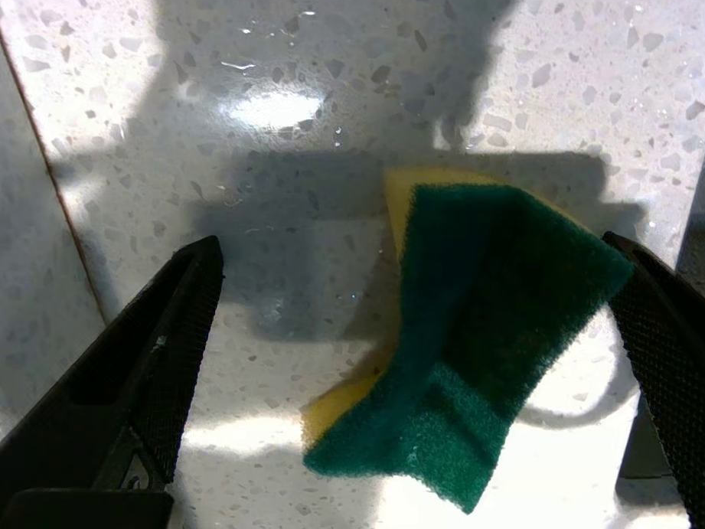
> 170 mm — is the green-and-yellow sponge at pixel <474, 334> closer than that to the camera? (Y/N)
Y
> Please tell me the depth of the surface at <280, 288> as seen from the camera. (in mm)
104 mm
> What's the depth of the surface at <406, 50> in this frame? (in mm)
83 mm
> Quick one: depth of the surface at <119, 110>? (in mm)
87 mm
